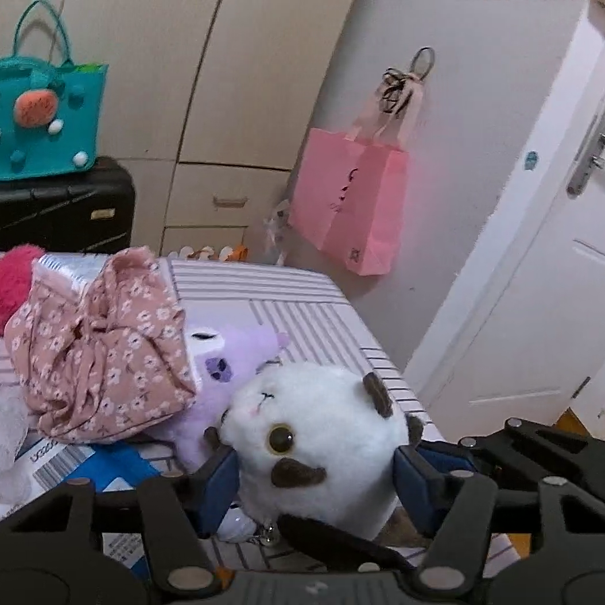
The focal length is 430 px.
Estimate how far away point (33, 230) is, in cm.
65.4
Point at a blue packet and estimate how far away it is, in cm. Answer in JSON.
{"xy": [115, 467], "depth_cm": 15.9}
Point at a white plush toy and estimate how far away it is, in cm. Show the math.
Location: (315, 436)
Endpoints: (218, 433), (392, 460)
Apparent size = √((392 − 218)² + (460 − 433)²) = 176 px
True size ≈ 6.3 cm
Distance = focal length × true size ÷ apparent size = 430 × 6.3 ÷ 176 = 15.4 cm
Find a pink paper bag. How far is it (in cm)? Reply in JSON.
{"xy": [351, 185], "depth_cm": 83.7}
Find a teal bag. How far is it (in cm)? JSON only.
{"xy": [26, 117], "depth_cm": 51.3}
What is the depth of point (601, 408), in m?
1.32
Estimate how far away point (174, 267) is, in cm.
32.4
